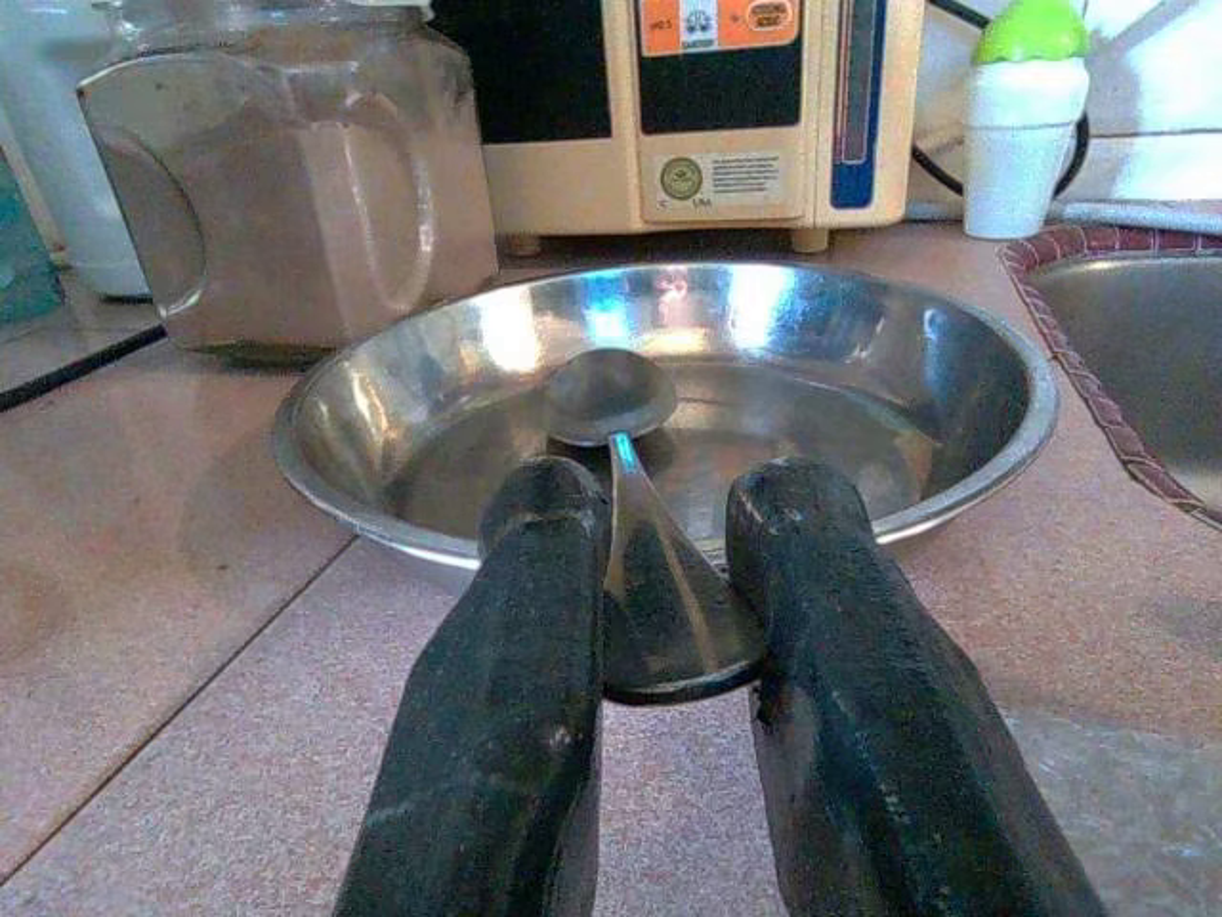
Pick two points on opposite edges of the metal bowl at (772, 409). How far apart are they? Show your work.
Physical size ≈ 17.1 cm
Opposite edges: (275, 425), (1057, 401)
Size in the image = √((1057 − 275)² + (425 − 401)²) = 782 px
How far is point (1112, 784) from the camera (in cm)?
11.7
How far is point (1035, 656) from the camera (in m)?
0.142
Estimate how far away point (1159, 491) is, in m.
0.186
